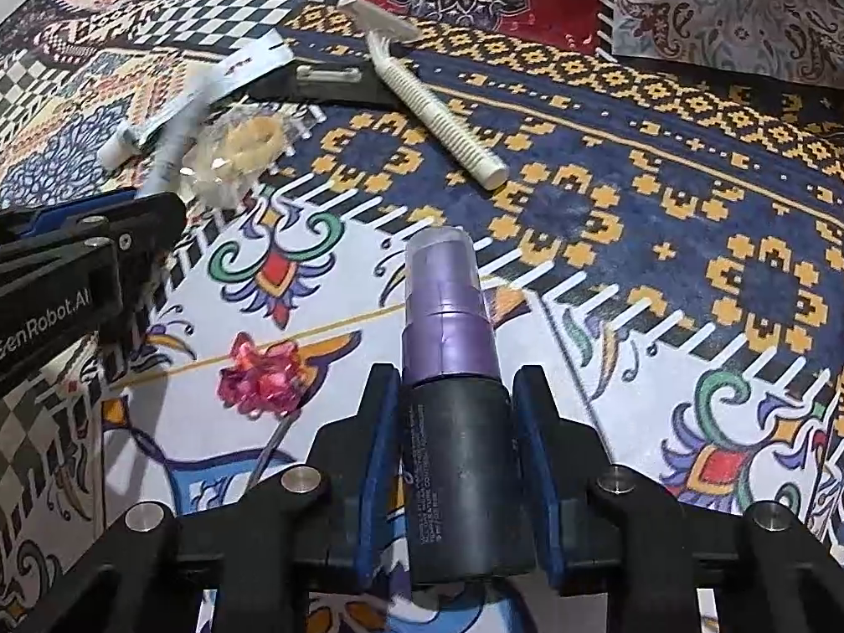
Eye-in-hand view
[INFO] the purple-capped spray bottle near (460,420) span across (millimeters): 22
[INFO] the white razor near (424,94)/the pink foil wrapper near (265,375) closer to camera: pink foil wrapper
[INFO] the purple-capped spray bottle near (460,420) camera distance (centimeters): 10.1
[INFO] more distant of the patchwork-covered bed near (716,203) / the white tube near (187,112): white tube
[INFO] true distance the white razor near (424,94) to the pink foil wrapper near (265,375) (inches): 4.4
